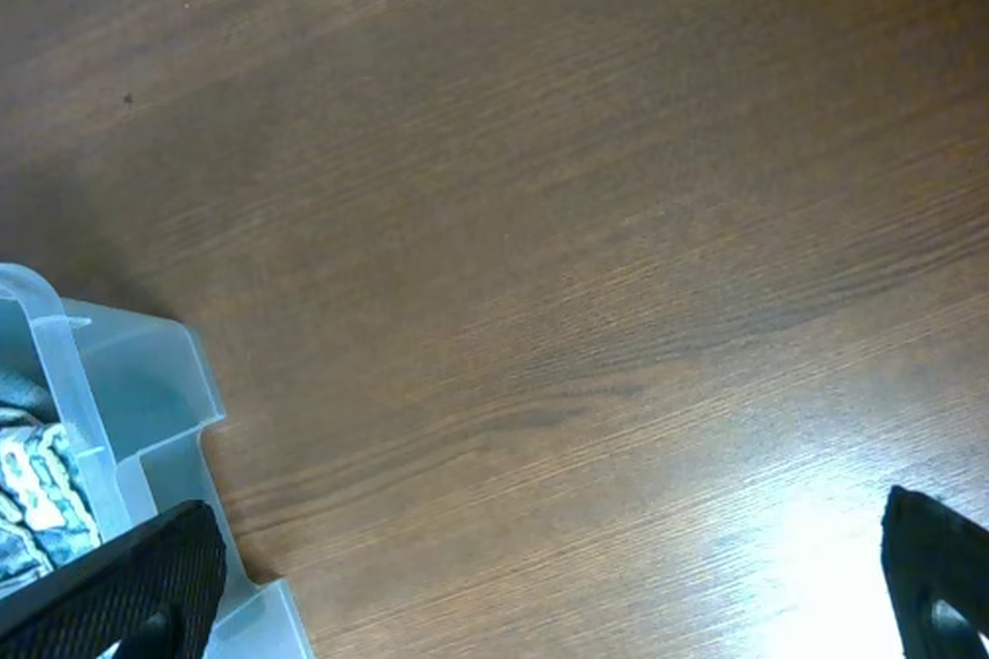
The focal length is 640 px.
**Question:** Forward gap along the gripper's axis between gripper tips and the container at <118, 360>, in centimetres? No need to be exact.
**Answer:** I'd say 18 centimetres.

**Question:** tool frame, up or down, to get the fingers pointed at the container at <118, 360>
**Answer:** The gripper should go down.

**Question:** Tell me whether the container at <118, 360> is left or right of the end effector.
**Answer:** Pretty sure it's left.

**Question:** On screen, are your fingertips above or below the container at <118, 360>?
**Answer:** In the 2D image, the fingertips are below the container at <118, 360>.

